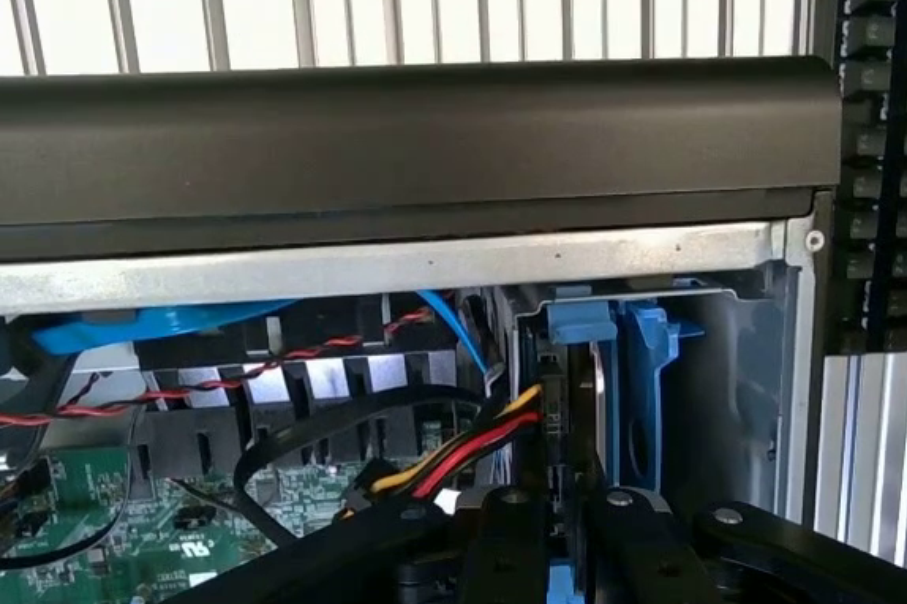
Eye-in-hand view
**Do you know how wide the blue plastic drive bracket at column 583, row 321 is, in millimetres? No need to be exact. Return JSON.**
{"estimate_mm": 16}

